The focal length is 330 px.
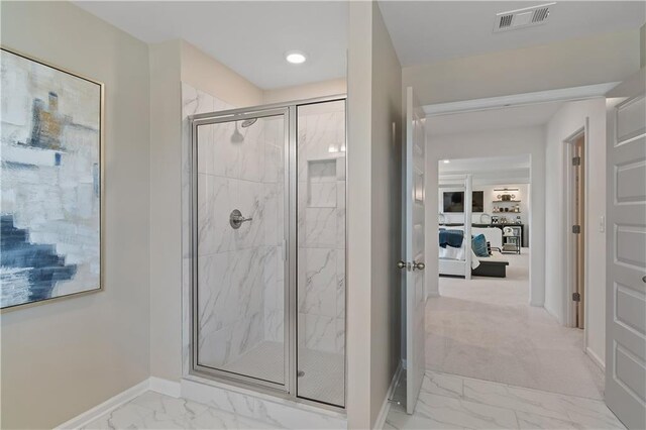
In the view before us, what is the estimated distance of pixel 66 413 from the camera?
1.87 m

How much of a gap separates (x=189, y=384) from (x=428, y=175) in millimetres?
3771

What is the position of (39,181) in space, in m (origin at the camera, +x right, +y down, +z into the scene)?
(-1.46, -0.17, 1.73)

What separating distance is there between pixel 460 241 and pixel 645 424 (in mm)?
4176

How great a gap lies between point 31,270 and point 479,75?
3.07 metres

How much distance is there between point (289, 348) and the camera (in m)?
2.17

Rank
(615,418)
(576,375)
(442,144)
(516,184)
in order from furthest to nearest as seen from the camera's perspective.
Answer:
(516,184), (442,144), (576,375), (615,418)

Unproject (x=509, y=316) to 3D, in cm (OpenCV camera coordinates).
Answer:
(222, 121, 400)

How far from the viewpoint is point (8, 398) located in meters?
1.62

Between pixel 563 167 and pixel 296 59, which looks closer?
pixel 296 59

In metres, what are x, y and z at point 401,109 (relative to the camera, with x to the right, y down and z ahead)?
(0.62, -0.84, 2.67)

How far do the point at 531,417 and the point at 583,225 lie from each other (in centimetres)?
253

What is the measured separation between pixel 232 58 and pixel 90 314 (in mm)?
2013

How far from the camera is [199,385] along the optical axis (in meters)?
2.23

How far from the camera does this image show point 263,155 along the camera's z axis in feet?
8.43

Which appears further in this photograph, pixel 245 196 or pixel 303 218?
pixel 245 196

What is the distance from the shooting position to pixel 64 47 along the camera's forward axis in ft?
6.12

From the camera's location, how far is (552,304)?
407cm

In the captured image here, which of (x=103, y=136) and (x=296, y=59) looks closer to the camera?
(x=103, y=136)

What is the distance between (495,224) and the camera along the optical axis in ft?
26.5

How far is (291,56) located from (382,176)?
1253mm

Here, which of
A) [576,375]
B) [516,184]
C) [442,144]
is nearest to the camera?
[576,375]

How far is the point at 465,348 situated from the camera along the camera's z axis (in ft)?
10.2
